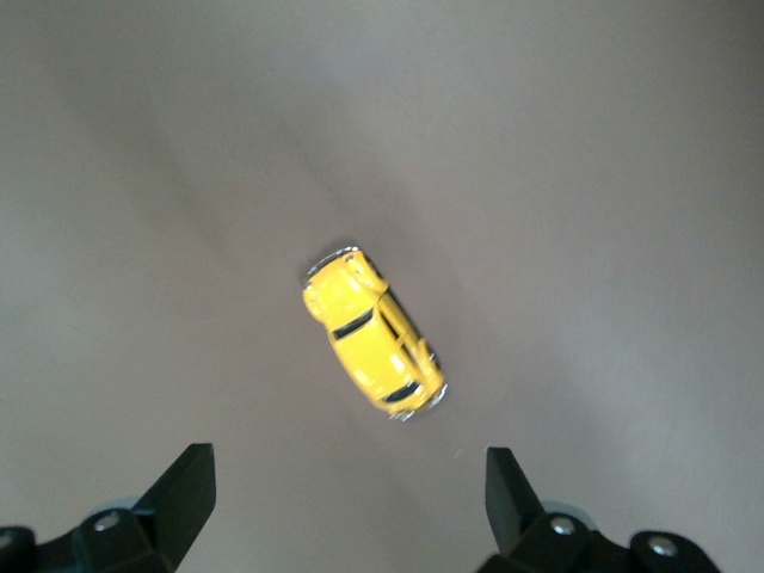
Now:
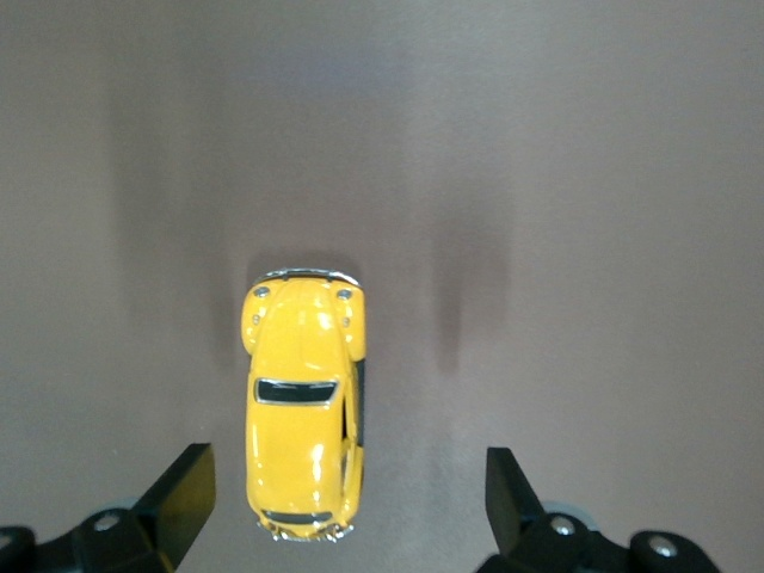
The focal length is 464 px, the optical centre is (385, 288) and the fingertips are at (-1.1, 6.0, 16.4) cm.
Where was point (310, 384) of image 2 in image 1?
[359, 317]
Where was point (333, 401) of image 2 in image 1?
[375, 318]
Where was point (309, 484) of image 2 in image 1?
[398, 374]
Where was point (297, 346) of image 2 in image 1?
[341, 301]
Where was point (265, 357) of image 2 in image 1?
[329, 317]
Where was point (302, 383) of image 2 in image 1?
[354, 319]
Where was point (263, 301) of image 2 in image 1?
[312, 289]
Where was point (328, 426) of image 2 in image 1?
[383, 334]
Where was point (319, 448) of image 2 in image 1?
[391, 352]
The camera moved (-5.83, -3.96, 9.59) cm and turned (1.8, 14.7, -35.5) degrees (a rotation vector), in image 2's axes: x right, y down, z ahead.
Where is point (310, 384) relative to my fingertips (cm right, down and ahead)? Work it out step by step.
Same point in image 1: (359, 317)
Lens distortion: small
Corrected for the turn = (359, 317) rotated by (-1.8, -14.7, 35.5) degrees = (225, 274)
Disparity in y = 274 − 384 = -110 px
Pixels from centre = 274 − 288 = -14 px
Depth = (focal length × move down − pixels from centre × move ahead) ÷ disparity = (464 × (-3.96) − (-14) × 9.59) ÷ (-110) = (-1837.44 − (-134.26)) ÷ (-110) = -1703.18 ÷ (-110) = 15.5 cm
Right of the camera = (x − centre x) × depth ÷ focal length = (310 − 385) × 15.5 ÷ 464 = -2.5 cm
Down from the camera = (y − centre y) × depth ÷ focal length = (384 − 288) × 15.5 ÷ 464 = 3.2 cm
Offset = (right, down, depth) − fingertips = (-2.5, 3.2, 15.5) − (-1.1, 6.0, 16.4) = (-1.4, -2.8, -0.9) cm
Between the fingers? no
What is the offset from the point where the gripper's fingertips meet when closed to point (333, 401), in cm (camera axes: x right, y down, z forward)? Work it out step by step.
Same point in image 1: (375, 318)
Lens distortion: small
Corrected for the turn = (375, 318) rotated by (-1.8, -14.7, 35.5) degrees = (239, 284)
Disparity in y = 284 − 401 = -117 px
Pixels from centre = 284 − 288 = -4 px
Depth = (focal length × move down − pixels from centre × move ahead) ÷ disparity = (464 × (-3.96) − (-4) × 9.59) ÷ (-117) = (-1837.44 − (-38.36)) ÷ (-117) = -1799.08 ÷ (-117) = 15.4 cm
Right of the camera = (x − centre x) × depth ÷ focal length = (333 − 385) × 15.4 ÷ 464 = -1.7 cm
Down from the camera = (y − centre y) × depth ÷ focal length = (401 − 288) × 15.4 ÷ 464 = 3.8 cm
Offset = (right, down, depth) − fingertips = (-1.7, 3.8, 15.4) − (-1.1, 6.0, 16.4) = (-0.6, -2.2, -1.0) cm
Between the fingers? no
